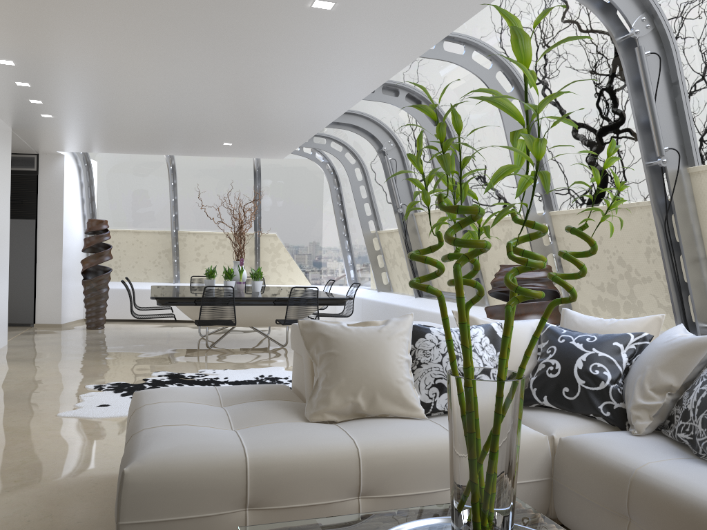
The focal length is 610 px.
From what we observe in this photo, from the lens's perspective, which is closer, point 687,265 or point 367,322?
point 367,322

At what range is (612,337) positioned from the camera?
123 inches

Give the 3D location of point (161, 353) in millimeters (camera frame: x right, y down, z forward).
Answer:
(-2427, 1124, 7755)

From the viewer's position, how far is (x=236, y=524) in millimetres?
2331

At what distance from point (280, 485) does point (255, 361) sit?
500cm

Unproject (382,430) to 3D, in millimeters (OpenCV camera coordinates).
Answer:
(127, 730, 2703)

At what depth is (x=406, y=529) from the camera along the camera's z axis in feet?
6.04

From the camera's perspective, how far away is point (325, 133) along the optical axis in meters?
9.71

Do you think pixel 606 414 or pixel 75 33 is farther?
pixel 75 33

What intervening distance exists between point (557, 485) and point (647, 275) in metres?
2.66

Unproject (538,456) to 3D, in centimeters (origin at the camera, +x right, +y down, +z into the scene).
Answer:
(83, 86, 275)

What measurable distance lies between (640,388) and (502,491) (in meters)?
1.55

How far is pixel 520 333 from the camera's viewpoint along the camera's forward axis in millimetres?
3405

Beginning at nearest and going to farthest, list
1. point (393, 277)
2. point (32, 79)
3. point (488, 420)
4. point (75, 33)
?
1. point (488, 420)
2. point (75, 33)
3. point (32, 79)
4. point (393, 277)

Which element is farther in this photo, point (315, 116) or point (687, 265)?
point (315, 116)

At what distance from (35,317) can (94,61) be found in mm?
6421

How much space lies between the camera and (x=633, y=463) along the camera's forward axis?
2.39 m

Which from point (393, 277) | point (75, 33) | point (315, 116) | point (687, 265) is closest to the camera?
point (687, 265)

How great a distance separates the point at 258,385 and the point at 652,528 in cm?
215

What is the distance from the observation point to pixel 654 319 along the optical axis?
3333 mm

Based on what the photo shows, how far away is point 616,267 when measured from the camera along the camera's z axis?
5106 millimetres

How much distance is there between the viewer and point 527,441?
276 cm

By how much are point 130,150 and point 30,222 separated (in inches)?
87.1
